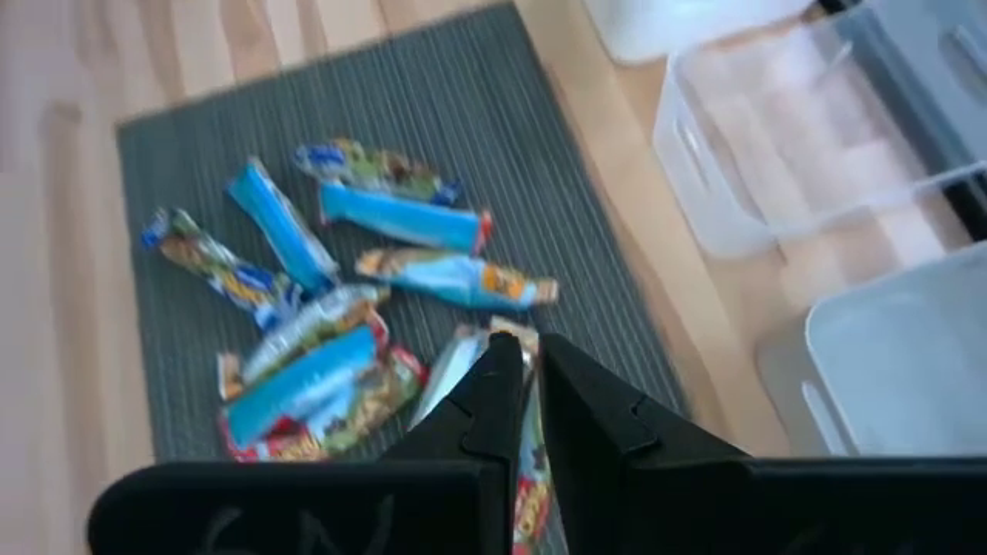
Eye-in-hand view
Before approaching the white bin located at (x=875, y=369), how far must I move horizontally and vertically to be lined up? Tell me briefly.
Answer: 0.241 metres right and 0.117 metres down.
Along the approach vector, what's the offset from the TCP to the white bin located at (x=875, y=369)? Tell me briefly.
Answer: The white bin located at (x=875, y=369) is 0.187 metres ahead.
